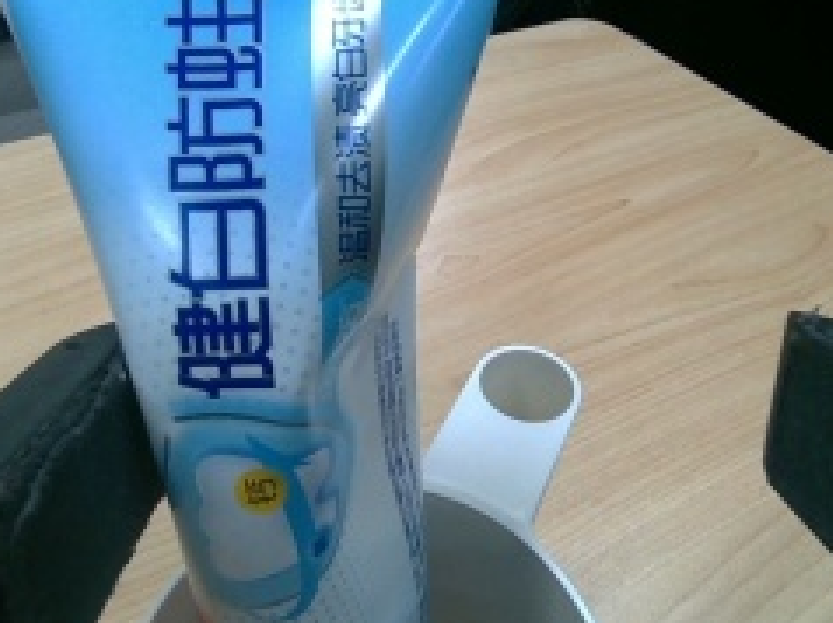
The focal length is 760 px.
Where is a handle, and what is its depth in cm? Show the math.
Pixel: (505, 432)
Edge pixels: (457, 406), (559, 452)
Size in pixels = sqrt((559 - 457)^2 + (452 - 406)^2) = 112 px
Actual size: about 2.1 cm
Distance = focal length * actual size / size in pixels = 760 * 2.1 / 112 = 14.2 cm
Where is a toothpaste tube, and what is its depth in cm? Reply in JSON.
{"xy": [250, 29], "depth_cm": 6.5}
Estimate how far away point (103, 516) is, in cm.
7.8
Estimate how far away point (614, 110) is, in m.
0.435
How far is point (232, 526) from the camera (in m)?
0.080
